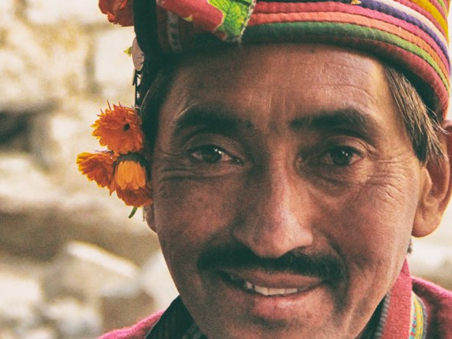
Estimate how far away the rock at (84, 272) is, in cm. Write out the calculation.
Opposite edges: (47, 268), (137, 278)
True size: about 35.2 cm
Size in the image = sqrt((137 - 47)^2 + (278 - 268)^2) = 91 px
Focal length: about 1150 px
Depth = focal length * true size / size in the image = 1150 * 35.2 / 91 = 444.8 cm
